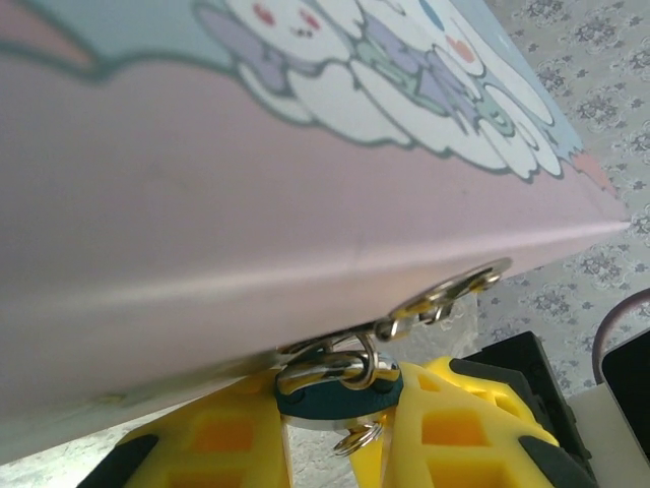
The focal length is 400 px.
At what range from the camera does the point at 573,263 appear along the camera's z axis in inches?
23.31

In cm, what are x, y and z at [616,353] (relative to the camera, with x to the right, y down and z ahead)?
(10.2, 3.9, 14.0)

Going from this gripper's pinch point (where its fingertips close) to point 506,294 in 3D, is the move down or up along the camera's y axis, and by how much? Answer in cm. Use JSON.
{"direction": "down", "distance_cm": 4.5}

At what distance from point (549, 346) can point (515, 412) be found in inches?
21.92

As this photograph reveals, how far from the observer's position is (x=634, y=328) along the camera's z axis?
0.55 m

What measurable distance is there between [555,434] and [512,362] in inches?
1.21

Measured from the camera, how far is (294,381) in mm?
70

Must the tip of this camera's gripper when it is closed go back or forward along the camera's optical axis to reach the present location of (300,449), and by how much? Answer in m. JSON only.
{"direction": "forward", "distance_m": 0.154}

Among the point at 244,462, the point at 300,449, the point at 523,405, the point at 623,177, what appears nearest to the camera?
the point at 244,462

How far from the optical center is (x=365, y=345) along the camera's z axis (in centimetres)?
7.4

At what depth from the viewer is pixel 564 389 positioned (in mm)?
596

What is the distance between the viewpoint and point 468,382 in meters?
0.13

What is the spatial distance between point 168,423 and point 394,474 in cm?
3.8

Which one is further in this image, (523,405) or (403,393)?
(523,405)

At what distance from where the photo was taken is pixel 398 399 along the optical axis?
0.249 ft

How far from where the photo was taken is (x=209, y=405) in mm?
73

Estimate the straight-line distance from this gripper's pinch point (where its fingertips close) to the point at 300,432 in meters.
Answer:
0.18

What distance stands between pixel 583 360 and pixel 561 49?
466 millimetres

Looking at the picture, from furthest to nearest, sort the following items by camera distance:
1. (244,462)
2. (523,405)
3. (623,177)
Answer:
(623,177) > (523,405) > (244,462)

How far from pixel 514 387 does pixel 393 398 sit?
3.42 inches

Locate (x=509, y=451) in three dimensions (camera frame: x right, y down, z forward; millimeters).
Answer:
(27, 31, 58)

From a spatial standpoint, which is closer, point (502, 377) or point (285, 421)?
point (285, 421)

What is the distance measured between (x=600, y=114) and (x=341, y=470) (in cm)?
59.1

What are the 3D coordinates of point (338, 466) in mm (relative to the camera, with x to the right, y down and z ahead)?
(6, 158, 283)

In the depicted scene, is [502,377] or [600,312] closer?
[502,377]

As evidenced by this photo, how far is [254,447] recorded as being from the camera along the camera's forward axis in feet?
0.20

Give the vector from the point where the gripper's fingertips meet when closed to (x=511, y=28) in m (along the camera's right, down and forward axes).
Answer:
(0.289, -0.379, 0.537)
